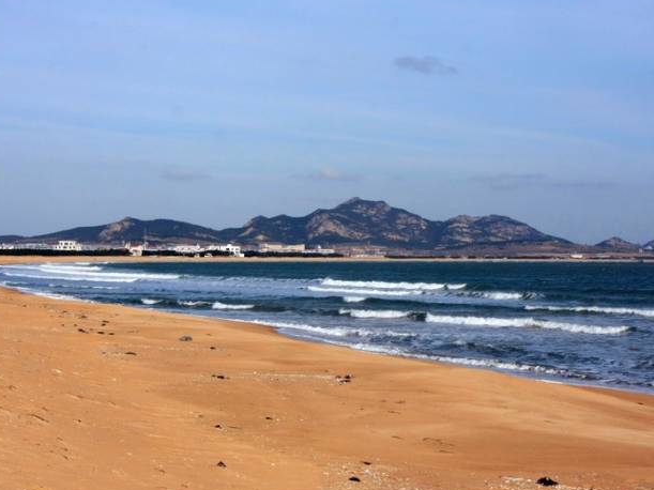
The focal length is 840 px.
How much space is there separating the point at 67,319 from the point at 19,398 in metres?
16.7

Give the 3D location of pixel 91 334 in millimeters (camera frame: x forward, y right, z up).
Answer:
(21707, -6174, -2346)

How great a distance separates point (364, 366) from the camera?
1863cm

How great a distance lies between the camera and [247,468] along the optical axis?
861cm

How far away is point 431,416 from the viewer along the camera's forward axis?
42.4 feet

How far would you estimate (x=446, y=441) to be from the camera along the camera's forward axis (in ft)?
36.6

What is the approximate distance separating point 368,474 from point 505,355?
15.1 meters

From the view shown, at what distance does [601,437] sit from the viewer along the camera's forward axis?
467 inches

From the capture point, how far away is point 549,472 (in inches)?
376

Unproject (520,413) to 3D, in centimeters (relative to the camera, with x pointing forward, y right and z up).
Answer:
(1356, 312, -272)

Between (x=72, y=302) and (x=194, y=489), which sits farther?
(x=72, y=302)

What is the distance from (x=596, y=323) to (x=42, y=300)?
76.1 feet

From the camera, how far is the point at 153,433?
380 inches

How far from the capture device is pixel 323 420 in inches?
477

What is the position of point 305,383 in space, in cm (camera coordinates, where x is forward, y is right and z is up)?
(1567, -40, -261)

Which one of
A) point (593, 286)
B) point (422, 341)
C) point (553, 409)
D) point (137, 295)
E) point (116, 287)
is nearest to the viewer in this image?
point (553, 409)

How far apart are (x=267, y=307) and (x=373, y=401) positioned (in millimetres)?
27532

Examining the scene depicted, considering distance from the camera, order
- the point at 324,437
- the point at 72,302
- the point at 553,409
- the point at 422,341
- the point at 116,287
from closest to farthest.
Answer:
the point at 324,437, the point at 553,409, the point at 422,341, the point at 72,302, the point at 116,287

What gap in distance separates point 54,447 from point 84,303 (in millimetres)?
29807

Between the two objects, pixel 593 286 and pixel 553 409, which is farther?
pixel 593 286

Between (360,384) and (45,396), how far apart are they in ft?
23.3

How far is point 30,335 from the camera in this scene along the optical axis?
60.4 feet

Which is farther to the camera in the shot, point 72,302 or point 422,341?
point 72,302
